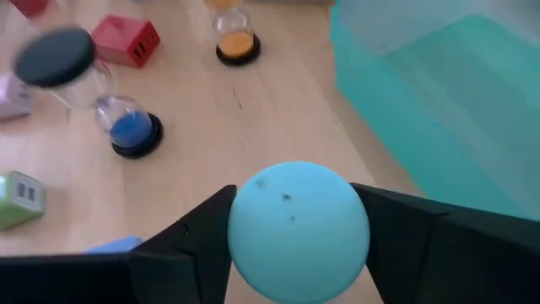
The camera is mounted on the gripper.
What's the depth of the spot at pixel x=323, y=67 in this frame? Reply in plain English. The depth at the spot at pixel x=323, y=67 is 26.3 centimetres.
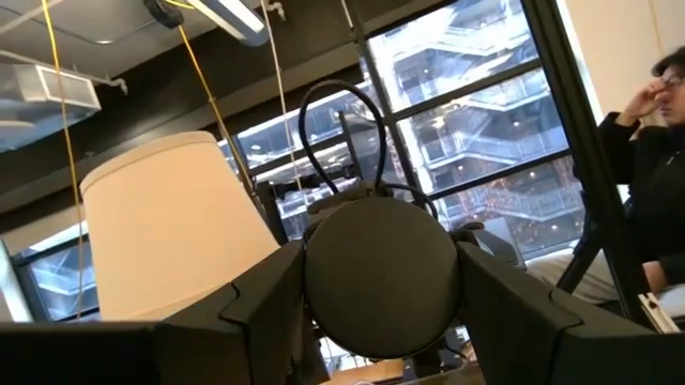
What's the depth of the spot at pixel x=10, y=289 in this frame? Reply in plain English. The depth at the spot at pixel x=10, y=289 is 382.2 centimetres.
